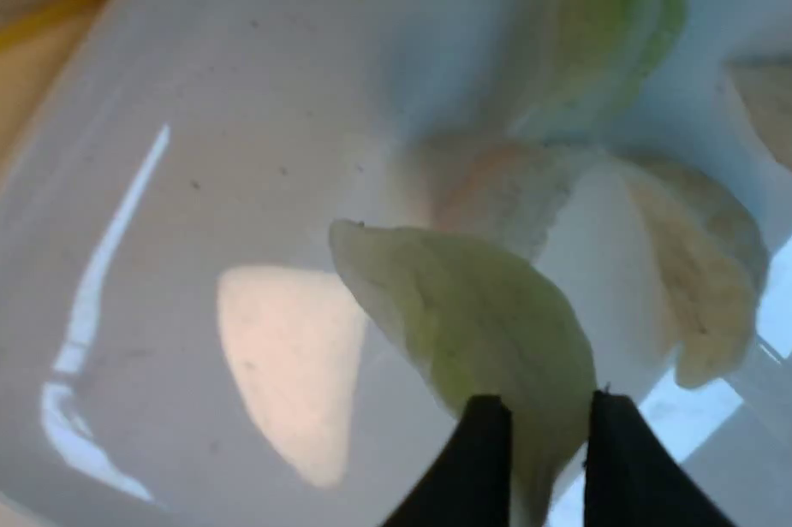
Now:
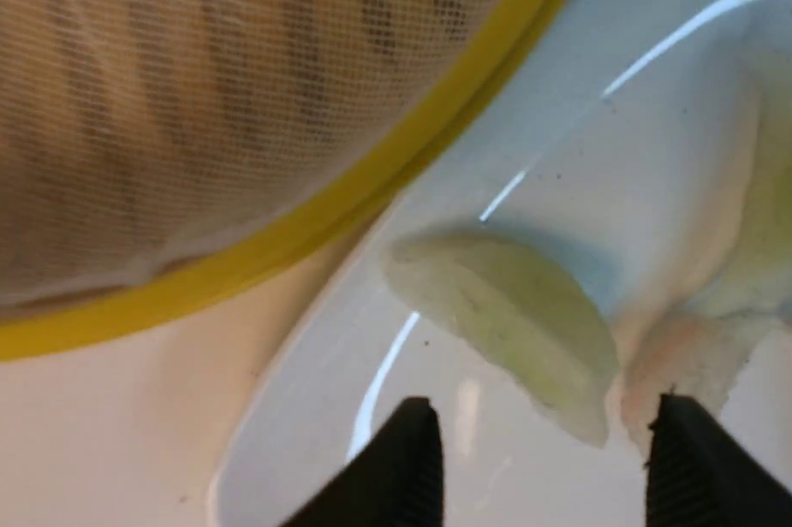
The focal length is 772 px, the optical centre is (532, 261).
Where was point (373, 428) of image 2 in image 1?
[135, 286]
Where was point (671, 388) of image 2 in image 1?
[485, 223]
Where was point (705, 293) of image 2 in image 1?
[519, 113]
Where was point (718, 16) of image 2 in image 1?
out of view
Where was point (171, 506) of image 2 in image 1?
out of view
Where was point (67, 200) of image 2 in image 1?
out of view
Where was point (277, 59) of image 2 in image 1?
out of view
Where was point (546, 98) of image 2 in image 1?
out of view
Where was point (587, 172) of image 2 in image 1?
out of view
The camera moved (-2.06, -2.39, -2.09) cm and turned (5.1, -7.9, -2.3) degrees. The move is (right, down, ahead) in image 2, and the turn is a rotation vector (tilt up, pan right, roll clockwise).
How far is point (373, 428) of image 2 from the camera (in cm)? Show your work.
Match in image 1: (135, 286)
Lens distortion: small
With the camera's turn undone = (135, 286) rotated by (-5.1, 7.9, 2.3) degrees = (258, 339)
Disparity in x = 258 - 373 = -115 px
Pixels from centre = 258 - 532 = -274 px
Depth = (focal length · move right - pixels from centre · move ahead) / disparity = (772 · (-2.06) - (-274) · (-2.09)) / (-115) = (-1590.32 - 572.66) / (-115) = -2162.98 / (-115) = 18.8 cm
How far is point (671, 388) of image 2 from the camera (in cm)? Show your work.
Match in image 1: (485, 223)
Lens distortion: small
With the camera's turn undone = (485, 223) rotated by (-5.1, 7.9, 2.3) degrees = (592, 292)
Disparity in y = 292 - 388 = -96 px
Pixels from centre = 292 - 261 = 31 px
Depth = (focal length · move down - pixels from centre · move ahead) / disparity = (772 · (-2.39) - 31 · (-2.09)) / (-96) = (-1845.08 - (-64.79)) / (-96) = -1780.29 / (-96) = 18.5 cm
